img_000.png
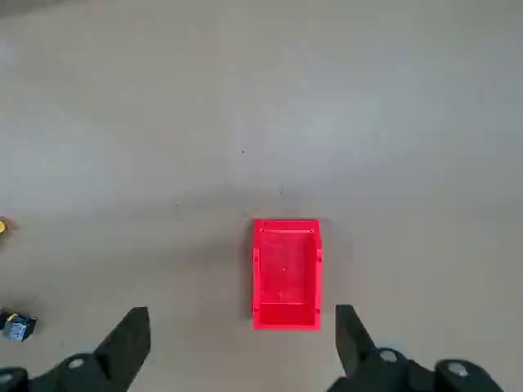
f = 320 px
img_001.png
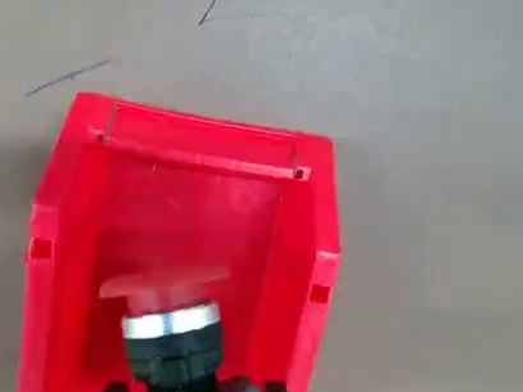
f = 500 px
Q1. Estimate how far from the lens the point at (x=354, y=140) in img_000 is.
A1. Approximately 55.7 centimeters.

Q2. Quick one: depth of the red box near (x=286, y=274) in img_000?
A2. Approximately 58.0 centimeters.

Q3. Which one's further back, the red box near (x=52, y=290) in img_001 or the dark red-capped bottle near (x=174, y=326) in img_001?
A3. The red box.

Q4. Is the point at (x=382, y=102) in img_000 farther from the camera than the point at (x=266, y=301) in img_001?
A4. Yes.

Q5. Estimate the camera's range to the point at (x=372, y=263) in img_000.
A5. Approximately 58.5 centimeters.

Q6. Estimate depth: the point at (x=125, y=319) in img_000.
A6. Approximately 18.1 centimeters.

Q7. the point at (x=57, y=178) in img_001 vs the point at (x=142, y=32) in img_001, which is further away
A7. The point at (x=142, y=32) in img_001.

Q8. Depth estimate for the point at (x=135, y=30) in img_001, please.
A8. Approximately 22.8 centimeters.

